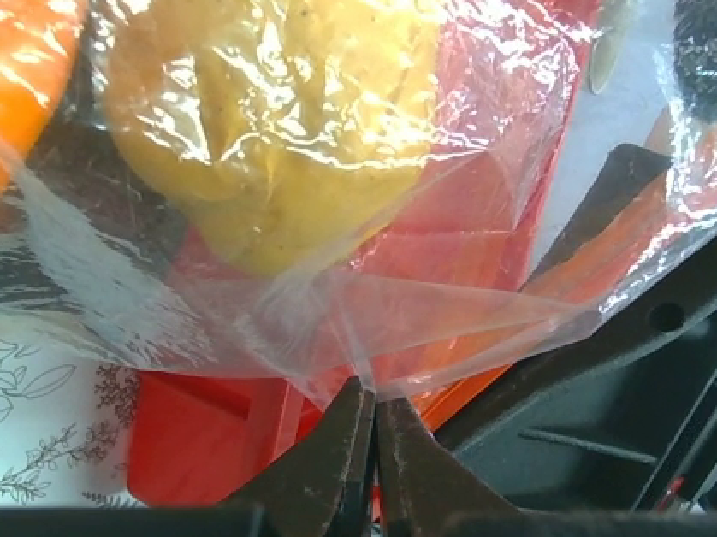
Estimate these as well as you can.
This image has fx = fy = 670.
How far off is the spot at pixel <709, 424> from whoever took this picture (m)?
The camera is 0.179m from the spot at pixel <709, 424>.

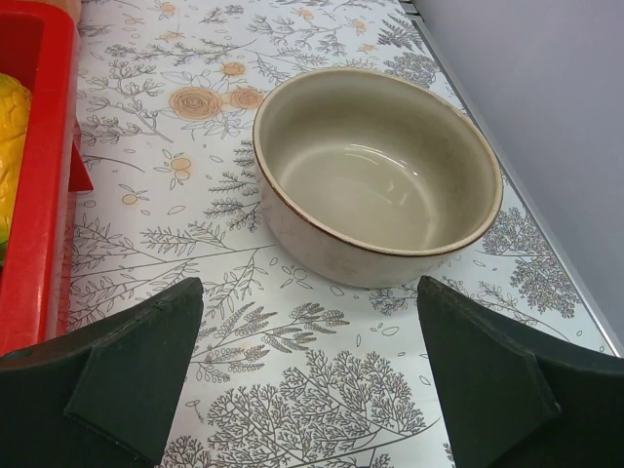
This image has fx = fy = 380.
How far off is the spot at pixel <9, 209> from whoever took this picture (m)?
The camera is 0.165m from the spot at pixel <9, 209>.

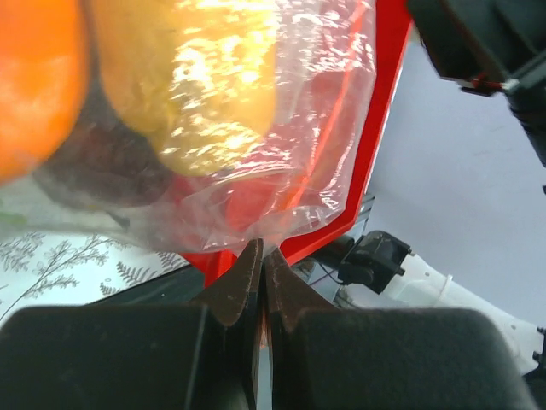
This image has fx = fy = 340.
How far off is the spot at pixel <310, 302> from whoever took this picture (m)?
The camera is 0.080m from the spot at pixel <310, 302>.

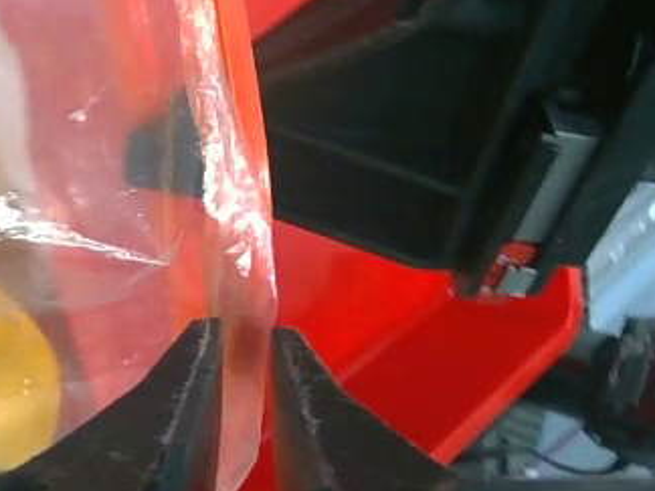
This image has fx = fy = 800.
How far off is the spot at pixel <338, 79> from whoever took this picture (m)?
The camera is 0.165m from the spot at pixel <338, 79>.

